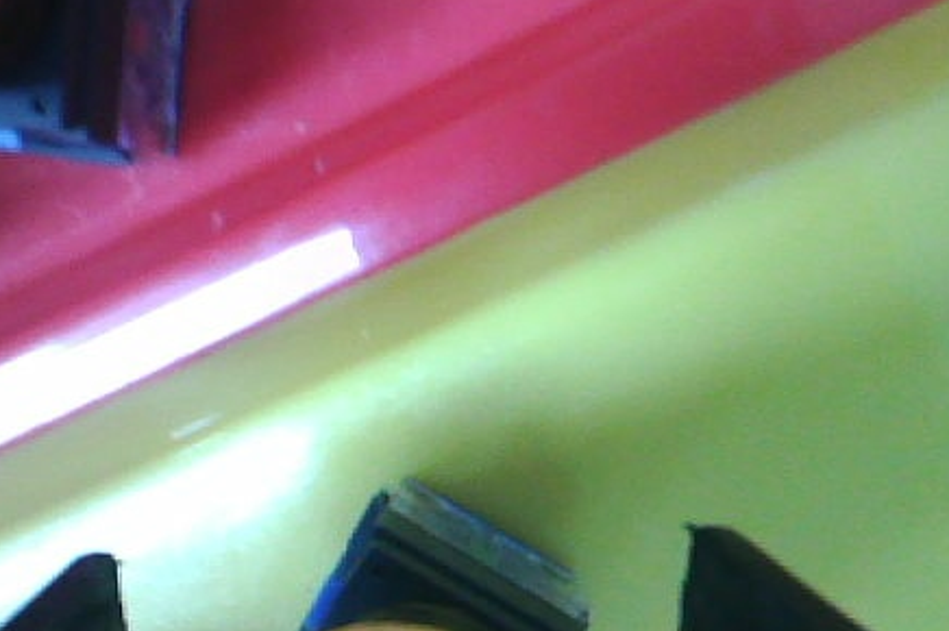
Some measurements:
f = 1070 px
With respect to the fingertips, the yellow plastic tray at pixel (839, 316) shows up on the right side of the frame.
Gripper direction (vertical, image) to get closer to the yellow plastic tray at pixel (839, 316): up.
